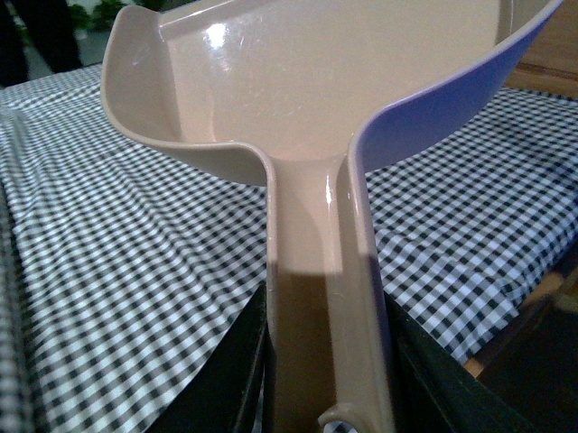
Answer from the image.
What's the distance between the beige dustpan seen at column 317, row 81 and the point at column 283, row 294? Roughly 14.9 cm.
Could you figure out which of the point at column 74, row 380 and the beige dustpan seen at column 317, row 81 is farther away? The point at column 74, row 380.
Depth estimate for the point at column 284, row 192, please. Roughly 11.4 cm.
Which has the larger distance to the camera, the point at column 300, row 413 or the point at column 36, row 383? The point at column 36, row 383.
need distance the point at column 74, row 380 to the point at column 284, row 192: Roughly 39.5 cm.
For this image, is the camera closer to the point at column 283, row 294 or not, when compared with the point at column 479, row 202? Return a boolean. True
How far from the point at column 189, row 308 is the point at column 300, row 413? Roughly 38.9 cm.
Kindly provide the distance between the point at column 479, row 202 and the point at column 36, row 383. Roughly 62.8 cm.
